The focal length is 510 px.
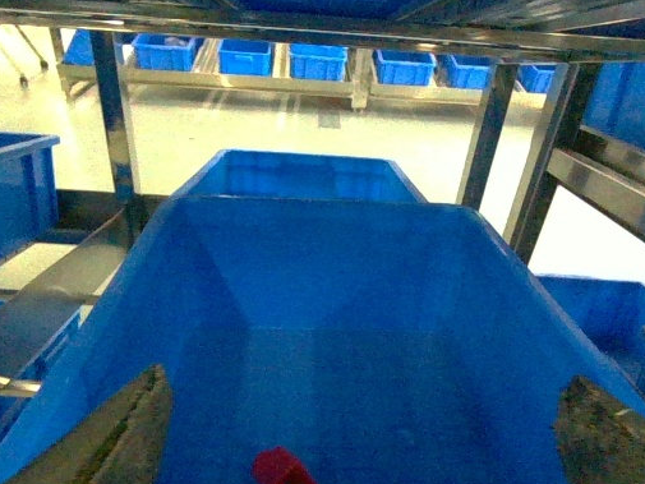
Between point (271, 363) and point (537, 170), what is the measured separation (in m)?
0.632

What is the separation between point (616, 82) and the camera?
83.1cm

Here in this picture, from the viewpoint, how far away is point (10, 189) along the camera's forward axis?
0.802m

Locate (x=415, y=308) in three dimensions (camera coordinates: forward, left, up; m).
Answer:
(0.603, -0.109, -0.079)

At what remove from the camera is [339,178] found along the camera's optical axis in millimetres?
1010

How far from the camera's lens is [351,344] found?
59.3cm

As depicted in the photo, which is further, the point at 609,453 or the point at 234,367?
the point at 234,367

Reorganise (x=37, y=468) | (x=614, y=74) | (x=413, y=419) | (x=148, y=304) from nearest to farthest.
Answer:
(x=37, y=468), (x=148, y=304), (x=413, y=419), (x=614, y=74)

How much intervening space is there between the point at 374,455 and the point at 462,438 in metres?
0.086

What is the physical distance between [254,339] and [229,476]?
19.1cm

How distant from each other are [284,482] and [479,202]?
0.777 meters

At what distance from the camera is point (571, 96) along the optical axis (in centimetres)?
87.2

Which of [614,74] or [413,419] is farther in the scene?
[614,74]

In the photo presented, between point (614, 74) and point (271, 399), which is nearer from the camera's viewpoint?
point (271, 399)

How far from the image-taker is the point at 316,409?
0.496 m

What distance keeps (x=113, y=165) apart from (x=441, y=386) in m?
0.734

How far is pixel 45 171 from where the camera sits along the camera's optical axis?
90.1 centimetres

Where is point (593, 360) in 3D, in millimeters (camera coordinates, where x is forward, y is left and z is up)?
(311, -164, -73)

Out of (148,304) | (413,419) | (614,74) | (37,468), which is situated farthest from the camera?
(614,74)

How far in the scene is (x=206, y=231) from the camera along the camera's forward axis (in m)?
0.548

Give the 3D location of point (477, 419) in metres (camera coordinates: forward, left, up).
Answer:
(0.485, -0.148, -0.171)

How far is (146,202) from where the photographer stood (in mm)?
1007

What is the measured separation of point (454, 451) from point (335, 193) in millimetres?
630
